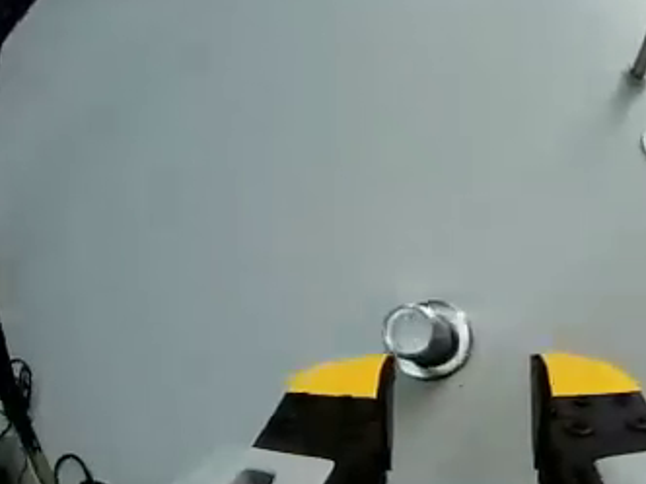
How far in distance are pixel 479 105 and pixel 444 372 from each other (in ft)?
0.470

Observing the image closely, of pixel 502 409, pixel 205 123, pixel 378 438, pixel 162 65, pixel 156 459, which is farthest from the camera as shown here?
pixel 162 65

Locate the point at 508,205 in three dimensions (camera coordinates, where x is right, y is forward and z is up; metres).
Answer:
(0.090, 0.187, 0.017)

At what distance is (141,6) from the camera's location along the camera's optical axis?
0.391 m

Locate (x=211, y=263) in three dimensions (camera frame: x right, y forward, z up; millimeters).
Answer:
(-67, 241, -14)

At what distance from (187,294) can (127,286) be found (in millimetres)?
58

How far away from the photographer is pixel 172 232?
25.9cm

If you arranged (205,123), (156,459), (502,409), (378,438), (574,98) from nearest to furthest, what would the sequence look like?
(378,438) < (502,409) < (574,98) < (156,459) < (205,123)

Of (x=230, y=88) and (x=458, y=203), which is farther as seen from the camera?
(x=230, y=88)

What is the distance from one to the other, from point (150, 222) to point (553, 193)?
0.251 metres

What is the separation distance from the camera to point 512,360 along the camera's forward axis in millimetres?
168

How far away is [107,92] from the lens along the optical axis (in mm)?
348

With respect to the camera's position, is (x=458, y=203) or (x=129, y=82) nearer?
(x=458, y=203)

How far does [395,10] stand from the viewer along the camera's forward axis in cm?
25.1

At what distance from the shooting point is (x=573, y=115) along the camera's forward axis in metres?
0.186

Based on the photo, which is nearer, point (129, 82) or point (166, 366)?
point (166, 366)

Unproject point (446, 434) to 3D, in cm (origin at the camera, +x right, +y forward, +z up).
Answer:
(5.0, 17.0, -9.0)

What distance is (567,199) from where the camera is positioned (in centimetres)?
17.6

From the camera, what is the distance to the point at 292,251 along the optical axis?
0.732 ft

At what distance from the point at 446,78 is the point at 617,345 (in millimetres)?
175

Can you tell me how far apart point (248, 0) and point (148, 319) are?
263 mm

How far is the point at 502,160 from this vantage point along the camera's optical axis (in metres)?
0.194

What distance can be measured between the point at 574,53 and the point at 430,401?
214 millimetres
